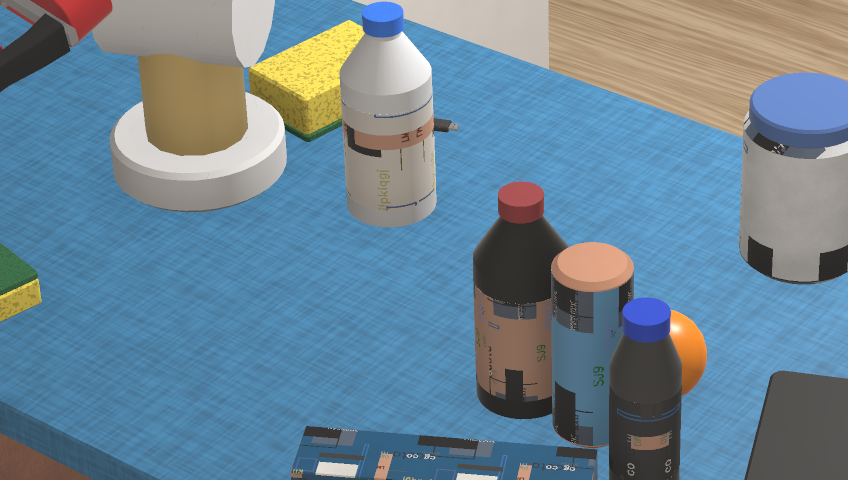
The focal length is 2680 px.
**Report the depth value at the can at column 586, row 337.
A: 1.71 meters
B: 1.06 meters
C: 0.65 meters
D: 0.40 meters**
A

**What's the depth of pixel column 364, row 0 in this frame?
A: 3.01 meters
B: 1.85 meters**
A

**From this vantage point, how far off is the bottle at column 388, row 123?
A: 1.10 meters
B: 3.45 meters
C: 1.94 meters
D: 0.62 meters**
C

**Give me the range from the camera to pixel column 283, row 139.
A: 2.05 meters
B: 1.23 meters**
A

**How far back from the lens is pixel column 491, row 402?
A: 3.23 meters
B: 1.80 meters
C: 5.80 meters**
B

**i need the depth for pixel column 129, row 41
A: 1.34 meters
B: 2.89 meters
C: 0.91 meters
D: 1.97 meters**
D

